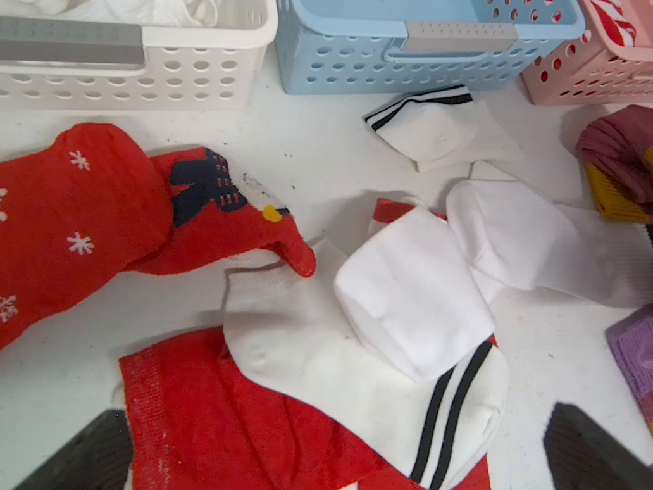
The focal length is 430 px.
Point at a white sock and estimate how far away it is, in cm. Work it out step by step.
Location: (300, 353)
Opposite edges: (231, 273), (491, 439)
Apparent size = √((491 − 231)² + (439 − 273)²) = 308 px
Actual size ≈ 16.6 cm
Distance from the camera = focal length × actual size ÷ apparent size = 430 × 16.6 ÷ 308 = 23.2 cm
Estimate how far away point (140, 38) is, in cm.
19.4
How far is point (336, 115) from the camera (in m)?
0.31
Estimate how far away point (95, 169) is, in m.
0.23
